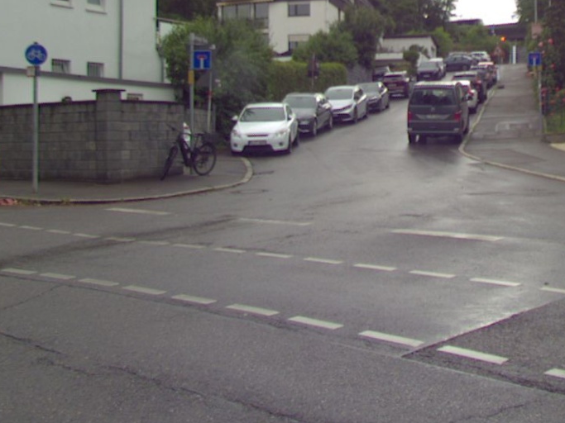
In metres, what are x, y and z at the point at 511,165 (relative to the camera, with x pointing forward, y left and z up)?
(20.33, -5.77, 1.09)

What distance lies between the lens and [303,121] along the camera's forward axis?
29954 mm

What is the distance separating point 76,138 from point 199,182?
2766 mm

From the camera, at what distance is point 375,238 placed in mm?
10010

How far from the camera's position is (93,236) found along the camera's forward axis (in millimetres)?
11735

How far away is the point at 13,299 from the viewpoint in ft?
90.7

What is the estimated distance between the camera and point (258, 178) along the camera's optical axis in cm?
1985

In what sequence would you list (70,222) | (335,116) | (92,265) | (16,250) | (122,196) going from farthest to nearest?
(335,116), (92,265), (122,196), (70,222), (16,250)

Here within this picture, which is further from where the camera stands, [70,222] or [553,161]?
[553,161]

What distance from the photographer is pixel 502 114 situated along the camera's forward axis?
37.3 metres

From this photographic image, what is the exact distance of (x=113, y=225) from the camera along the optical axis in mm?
12711

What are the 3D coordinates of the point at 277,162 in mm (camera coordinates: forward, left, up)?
(24224, 113, 1408)

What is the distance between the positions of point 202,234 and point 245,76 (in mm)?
16756

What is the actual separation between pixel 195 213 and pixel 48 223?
7.28ft

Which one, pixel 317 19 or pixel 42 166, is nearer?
pixel 42 166

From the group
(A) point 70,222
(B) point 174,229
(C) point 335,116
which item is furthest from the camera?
(C) point 335,116

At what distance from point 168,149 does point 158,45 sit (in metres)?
13.5

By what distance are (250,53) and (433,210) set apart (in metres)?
16.8

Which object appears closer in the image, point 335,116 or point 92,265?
point 92,265

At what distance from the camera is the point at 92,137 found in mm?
18066

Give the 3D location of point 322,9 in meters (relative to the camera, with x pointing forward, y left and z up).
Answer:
(67.11, -3.24, 16.25)

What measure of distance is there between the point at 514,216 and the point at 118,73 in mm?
21201

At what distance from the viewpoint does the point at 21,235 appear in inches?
468
